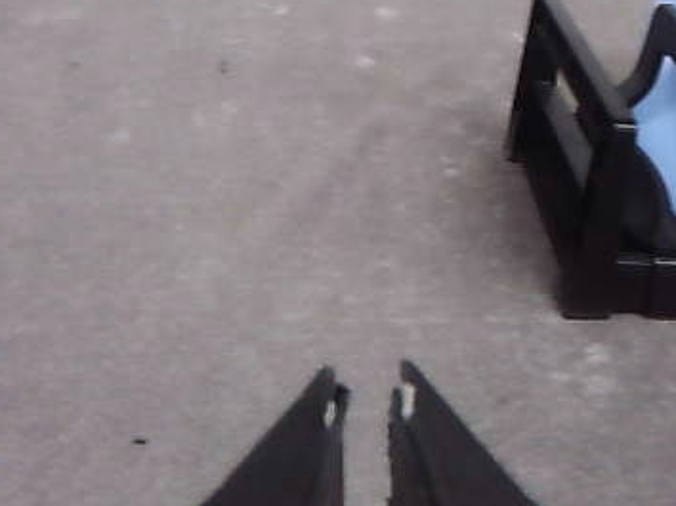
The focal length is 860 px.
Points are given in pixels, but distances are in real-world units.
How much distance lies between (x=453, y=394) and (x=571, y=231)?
0.08 metres

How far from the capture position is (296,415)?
0.11 meters

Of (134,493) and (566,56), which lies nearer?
(134,493)

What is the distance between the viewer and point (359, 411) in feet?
0.89

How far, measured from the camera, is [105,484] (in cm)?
24.7

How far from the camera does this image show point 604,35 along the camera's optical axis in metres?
0.53

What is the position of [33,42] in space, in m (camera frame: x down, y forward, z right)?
(-0.114, 0.471, -0.165)

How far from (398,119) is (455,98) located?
41 mm

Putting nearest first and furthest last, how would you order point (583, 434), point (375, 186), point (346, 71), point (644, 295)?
point (583, 434) → point (644, 295) → point (375, 186) → point (346, 71)

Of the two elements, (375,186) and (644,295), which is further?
(375,186)

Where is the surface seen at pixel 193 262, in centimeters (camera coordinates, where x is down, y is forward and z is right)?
(0.3, 32.7, -5.4)

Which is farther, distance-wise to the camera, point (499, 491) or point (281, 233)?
point (281, 233)

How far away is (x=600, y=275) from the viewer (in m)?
0.30

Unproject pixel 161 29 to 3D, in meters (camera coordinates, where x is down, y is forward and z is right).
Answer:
(-0.129, 0.495, -0.102)

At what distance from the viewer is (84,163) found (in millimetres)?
378

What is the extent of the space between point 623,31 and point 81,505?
1.427 ft

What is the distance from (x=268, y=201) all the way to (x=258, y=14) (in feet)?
0.67

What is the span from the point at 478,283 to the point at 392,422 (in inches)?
8.60

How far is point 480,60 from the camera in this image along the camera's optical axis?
48.6 cm

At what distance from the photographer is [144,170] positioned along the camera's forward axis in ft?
1.23

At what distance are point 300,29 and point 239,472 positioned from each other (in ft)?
1.44

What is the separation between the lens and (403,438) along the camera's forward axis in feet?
0.35

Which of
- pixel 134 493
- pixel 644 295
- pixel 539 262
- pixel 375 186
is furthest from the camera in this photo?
pixel 375 186
